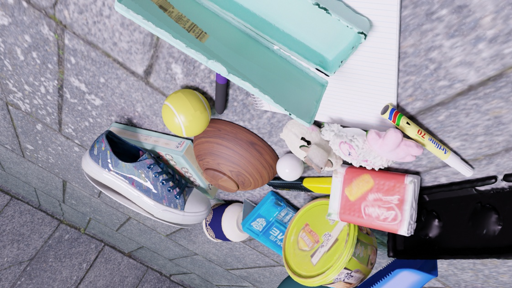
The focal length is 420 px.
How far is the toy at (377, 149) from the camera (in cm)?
47.0
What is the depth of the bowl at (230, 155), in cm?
66.0
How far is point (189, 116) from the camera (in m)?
0.54
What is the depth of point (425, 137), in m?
0.44
